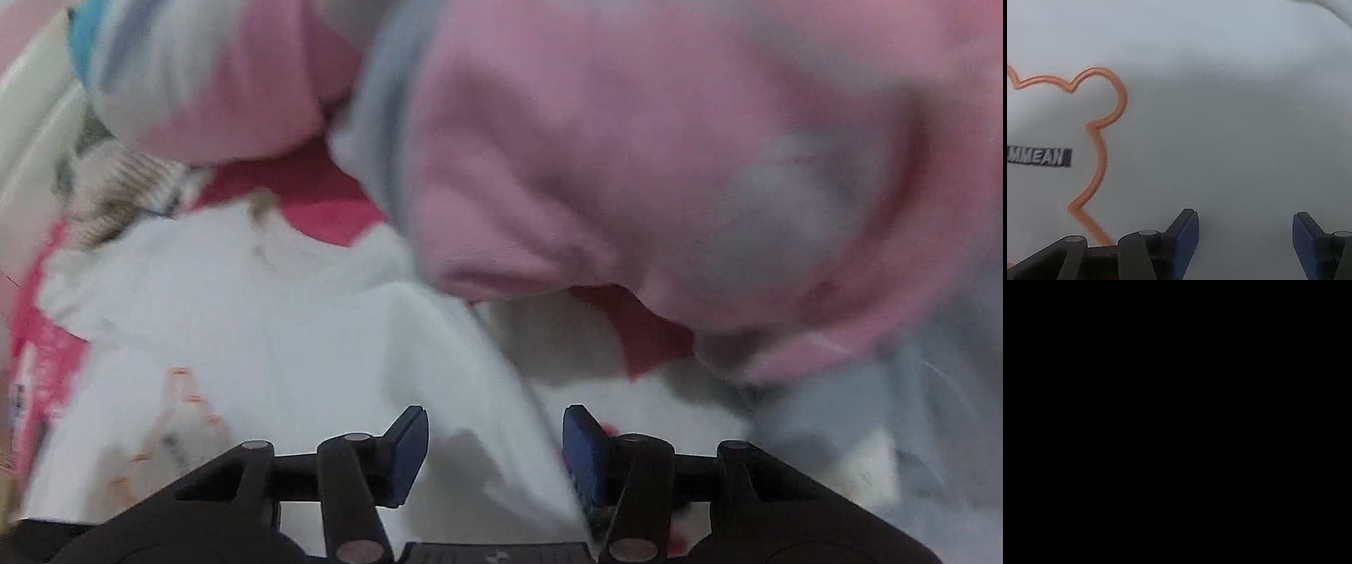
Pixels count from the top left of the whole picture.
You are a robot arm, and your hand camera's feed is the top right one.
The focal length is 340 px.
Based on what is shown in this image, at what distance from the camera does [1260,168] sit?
7.01 inches

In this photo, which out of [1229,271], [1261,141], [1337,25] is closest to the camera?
[1229,271]

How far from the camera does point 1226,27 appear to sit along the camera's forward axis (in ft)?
0.73

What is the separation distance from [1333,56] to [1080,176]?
0.18 meters

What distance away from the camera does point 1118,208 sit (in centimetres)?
16.4

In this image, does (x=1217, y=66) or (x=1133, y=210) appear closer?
(x=1133, y=210)

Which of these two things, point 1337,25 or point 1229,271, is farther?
point 1337,25

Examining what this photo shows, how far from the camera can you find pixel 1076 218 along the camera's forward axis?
0.16 meters

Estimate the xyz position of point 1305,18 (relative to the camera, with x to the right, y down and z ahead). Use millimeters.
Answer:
(91, -92, 229)

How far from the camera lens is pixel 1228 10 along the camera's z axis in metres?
0.23

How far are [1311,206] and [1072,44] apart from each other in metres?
0.18

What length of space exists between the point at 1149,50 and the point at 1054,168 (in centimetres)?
9.4

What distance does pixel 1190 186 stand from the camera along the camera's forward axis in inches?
6.73

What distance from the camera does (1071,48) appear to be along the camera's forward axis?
8.21 inches

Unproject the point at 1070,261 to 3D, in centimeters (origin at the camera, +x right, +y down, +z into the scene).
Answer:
(-3.1, 3.2, 8.5)

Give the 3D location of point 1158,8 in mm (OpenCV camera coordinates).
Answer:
(-18, -92, 226)

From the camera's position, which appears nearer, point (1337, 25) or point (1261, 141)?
point (1261, 141)

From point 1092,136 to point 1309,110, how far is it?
12.8 cm

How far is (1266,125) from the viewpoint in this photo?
190 millimetres

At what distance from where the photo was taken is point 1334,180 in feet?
0.57

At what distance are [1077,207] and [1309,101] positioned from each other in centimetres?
14.7

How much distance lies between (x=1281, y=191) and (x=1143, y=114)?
3.39 inches

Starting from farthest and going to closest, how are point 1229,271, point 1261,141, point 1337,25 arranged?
1. point 1337,25
2. point 1261,141
3. point 1229,271
